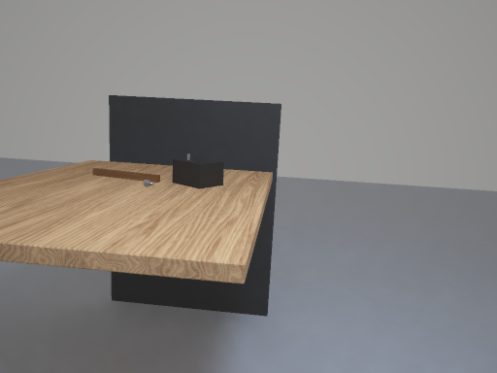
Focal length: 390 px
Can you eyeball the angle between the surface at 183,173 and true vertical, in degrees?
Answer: 0 deg
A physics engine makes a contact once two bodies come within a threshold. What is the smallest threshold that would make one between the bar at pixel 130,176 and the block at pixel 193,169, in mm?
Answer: 35 mm
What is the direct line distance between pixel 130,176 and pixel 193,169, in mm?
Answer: 204 mm
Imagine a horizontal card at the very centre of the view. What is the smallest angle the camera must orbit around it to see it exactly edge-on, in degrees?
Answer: 11 deg
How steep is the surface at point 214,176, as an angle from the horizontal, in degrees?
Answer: 90 deg
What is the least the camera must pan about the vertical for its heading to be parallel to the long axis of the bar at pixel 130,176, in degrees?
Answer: 72 deg
